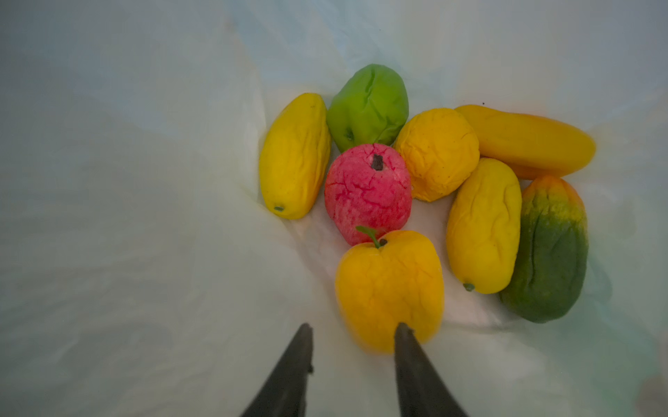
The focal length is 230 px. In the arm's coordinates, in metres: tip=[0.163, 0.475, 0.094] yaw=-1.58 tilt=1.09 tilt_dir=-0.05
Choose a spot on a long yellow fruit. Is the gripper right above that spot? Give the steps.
Long yellow fruit: at (541, 146)
Spot straight below the gripper: (341, 351)
Offset right in the image: about 0.169 m
Offset up in the image: about 0.141 m
Image right, in the arm's axes = (cos(yaw), sin(yaw)) = (cos(-1.58), sin(-1.58)) = (-0.009, -1.000)
Image up, in the arm's axes = (-sin(yaw), cos(yaw)) = (1.000, -0.009)
Move = offset right * image right + offset up * image up = 0.169 * (-0.009, -1.000) + 0.141 * (1.000, -0.009) = (0.139, -0.170) m
New position = tip + move = (0.163, 0.475) + (0.139, -0.170) = (0.302, 0.305) m
Distance to move = sqrt(0.139^2 + (-0.170)^2) = 0.220 m
Lined up (within 0.02 m)? 0.220 >= 0.02, so no
